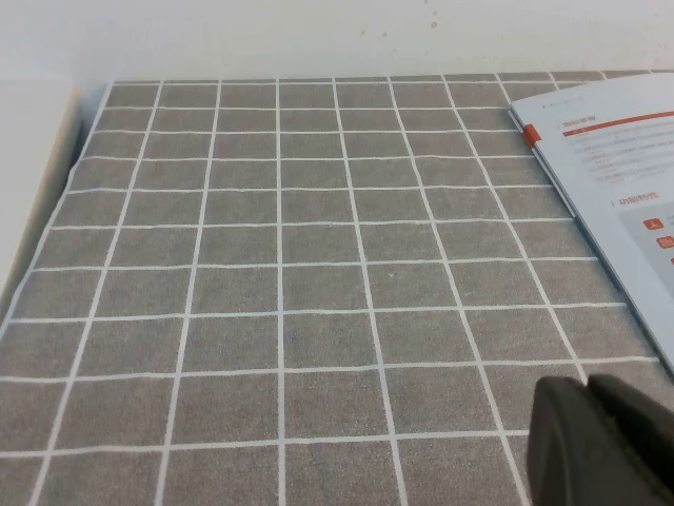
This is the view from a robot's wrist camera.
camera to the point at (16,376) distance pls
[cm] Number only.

31.3

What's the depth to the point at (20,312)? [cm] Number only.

34.6

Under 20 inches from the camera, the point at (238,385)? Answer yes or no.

Yes

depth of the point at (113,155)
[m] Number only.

0.471

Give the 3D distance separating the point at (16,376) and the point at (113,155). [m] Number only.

0.208

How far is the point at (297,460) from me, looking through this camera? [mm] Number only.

281

